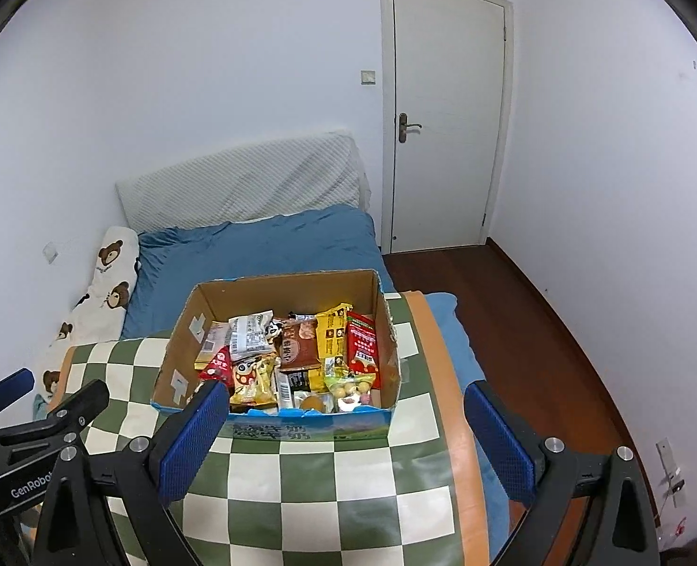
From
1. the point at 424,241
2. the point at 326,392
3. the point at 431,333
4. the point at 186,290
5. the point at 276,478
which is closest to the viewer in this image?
the point at 276,478

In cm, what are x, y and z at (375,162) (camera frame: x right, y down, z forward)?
(16.3, -72.5, 164.7)

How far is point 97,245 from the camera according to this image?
1134 millimetres

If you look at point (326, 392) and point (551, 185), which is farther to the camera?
point (551, 185)

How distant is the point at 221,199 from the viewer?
1.525 metres

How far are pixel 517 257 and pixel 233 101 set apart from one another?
2.053 m

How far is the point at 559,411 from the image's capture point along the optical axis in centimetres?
108.7

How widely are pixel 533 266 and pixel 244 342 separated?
6.197 feet

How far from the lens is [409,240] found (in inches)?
81.00

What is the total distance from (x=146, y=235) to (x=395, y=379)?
1.745 m

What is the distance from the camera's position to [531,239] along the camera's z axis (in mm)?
1652

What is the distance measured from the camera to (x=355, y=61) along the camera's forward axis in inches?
48.69

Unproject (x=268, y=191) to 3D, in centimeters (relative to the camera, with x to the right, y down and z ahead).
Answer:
(-45.2, -52.2, 156.2)

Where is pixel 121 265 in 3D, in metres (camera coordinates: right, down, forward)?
(-1.123, -0.108, 1.125)

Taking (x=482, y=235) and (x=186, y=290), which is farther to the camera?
(x=482, y=235)

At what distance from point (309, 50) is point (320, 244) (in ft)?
3.502

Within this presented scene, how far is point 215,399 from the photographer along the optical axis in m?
0.095

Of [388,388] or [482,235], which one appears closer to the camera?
[388,388]

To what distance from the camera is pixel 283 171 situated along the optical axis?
1.517 meters

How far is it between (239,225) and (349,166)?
0.704 m

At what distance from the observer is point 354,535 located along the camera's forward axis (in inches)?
10.27

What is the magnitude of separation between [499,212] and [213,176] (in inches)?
76.31

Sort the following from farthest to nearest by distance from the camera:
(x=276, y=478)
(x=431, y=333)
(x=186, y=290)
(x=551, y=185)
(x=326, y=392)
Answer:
(x=551, y=185) → (x=186, y=290) → (x=431, y=333) → (x=326, y=392) → (x=276, y=478)
